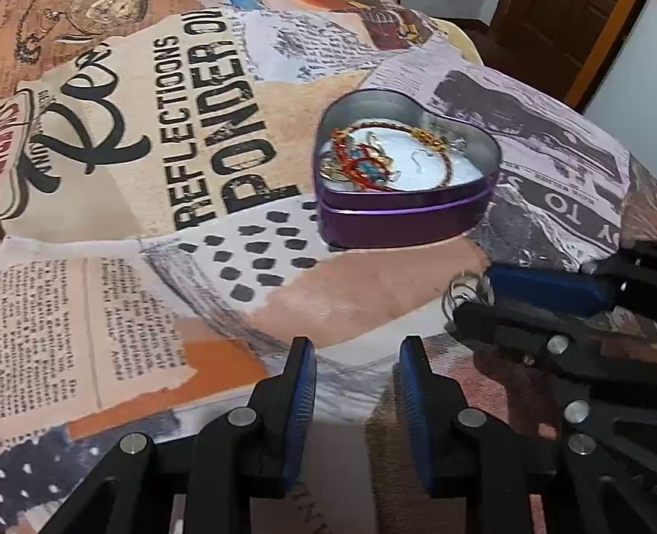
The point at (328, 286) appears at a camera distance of 16.2 cm.
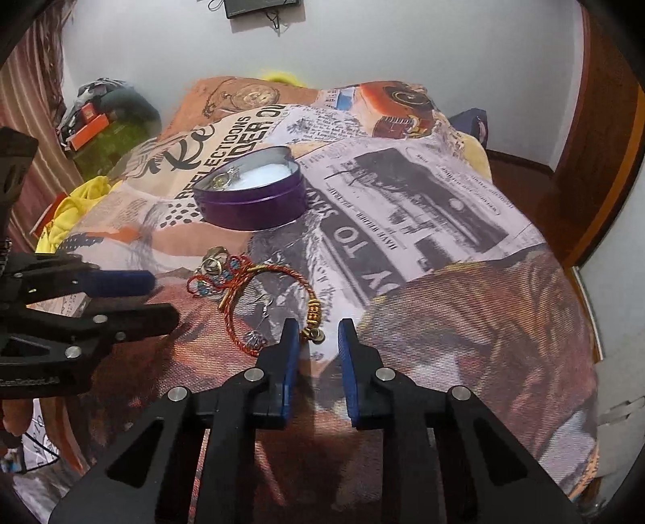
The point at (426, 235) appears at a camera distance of 15.6 cm.
